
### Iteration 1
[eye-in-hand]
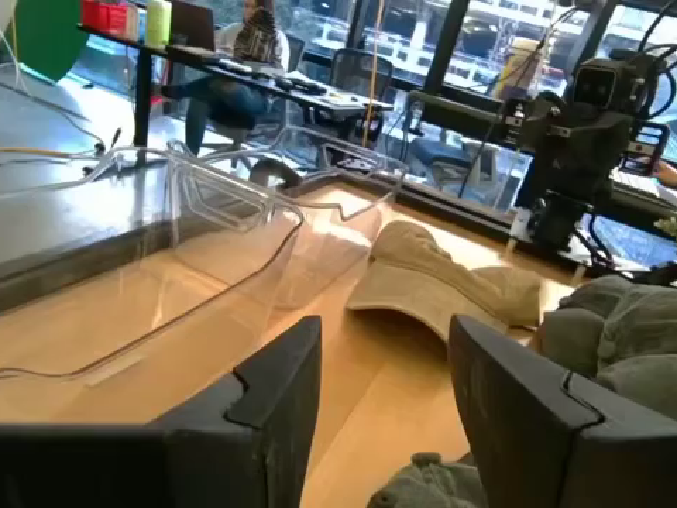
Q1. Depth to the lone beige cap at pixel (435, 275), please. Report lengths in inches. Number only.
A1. 17.1

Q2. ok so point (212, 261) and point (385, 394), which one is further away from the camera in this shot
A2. point (212, 261)

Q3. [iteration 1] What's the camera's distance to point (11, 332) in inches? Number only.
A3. 11.9

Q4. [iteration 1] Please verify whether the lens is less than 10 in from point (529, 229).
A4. no


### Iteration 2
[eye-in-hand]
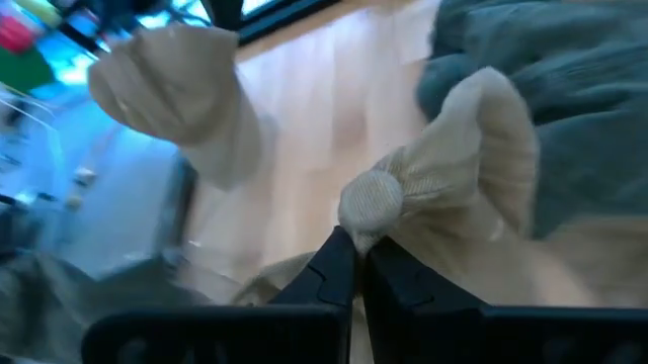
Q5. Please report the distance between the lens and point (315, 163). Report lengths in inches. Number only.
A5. 16.6

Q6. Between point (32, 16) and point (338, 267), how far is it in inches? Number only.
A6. 102.4

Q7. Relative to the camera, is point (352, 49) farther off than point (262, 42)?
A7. no

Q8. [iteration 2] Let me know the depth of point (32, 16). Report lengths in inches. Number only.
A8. 72.0

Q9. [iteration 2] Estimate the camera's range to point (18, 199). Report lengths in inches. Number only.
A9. 105.7


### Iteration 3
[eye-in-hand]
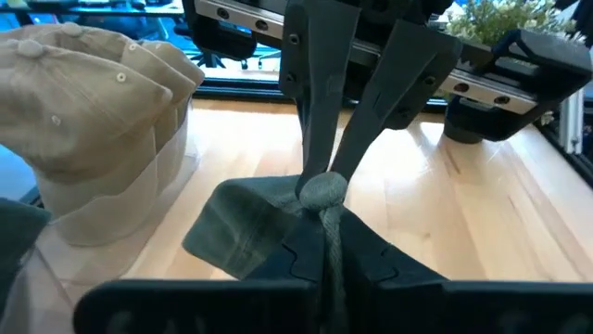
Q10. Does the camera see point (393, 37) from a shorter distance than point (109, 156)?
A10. yes

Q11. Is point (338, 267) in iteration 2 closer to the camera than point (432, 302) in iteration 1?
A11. yes

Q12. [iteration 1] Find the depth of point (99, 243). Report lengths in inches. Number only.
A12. 15.1

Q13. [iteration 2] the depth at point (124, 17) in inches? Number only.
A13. 92.6

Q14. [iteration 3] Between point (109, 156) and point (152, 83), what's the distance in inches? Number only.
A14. 3.3

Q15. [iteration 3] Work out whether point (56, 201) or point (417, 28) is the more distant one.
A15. point (56, 201)

